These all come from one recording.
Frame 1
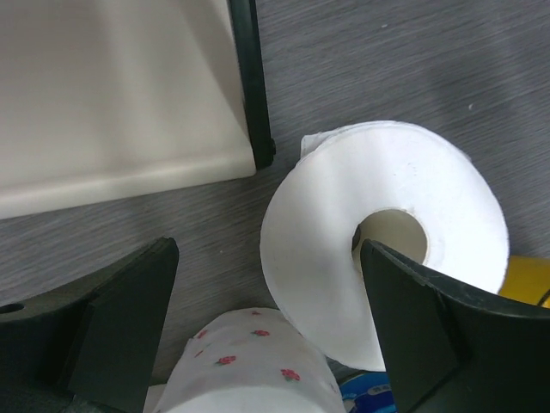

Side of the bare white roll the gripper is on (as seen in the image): left
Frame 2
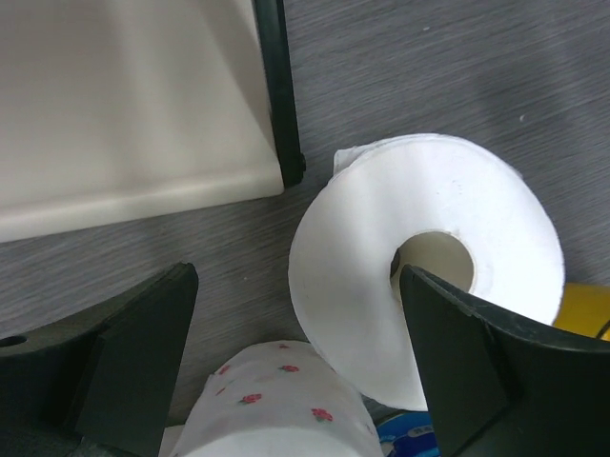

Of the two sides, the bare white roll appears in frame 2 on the right.
